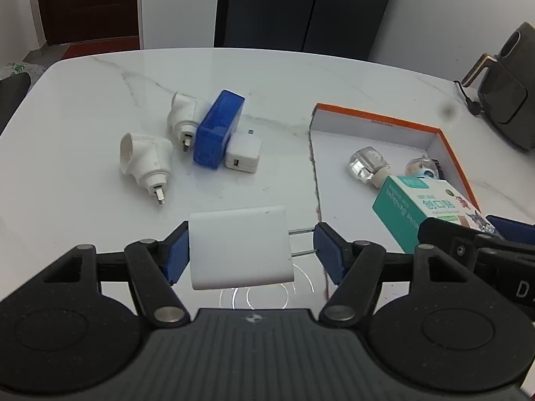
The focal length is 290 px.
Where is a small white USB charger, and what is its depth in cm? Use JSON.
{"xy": [242, 153], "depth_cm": 33.8}
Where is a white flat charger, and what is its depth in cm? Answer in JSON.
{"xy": [240, 252], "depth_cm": 12.9}
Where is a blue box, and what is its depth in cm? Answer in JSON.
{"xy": [218, 130], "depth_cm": 31.6}
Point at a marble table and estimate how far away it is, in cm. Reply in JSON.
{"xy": [75, 115], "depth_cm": 38.0}
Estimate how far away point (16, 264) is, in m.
0.22
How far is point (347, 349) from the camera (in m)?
0.05
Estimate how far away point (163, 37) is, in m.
1.20
